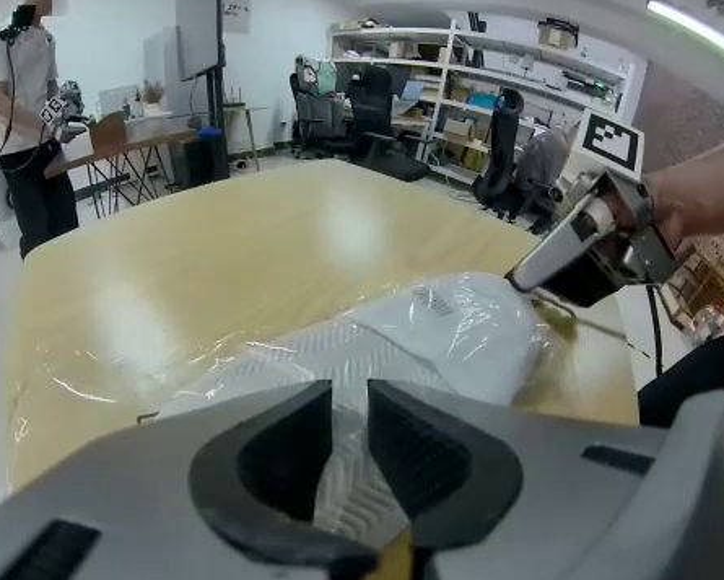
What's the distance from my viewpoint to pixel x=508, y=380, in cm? 13.1 cm
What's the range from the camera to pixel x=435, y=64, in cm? 219.5 cm
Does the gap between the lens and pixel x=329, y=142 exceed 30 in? yes
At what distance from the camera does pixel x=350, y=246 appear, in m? 0.264 m
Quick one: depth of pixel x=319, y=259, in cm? 23.9 cm
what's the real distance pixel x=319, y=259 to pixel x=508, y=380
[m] 0.187 m
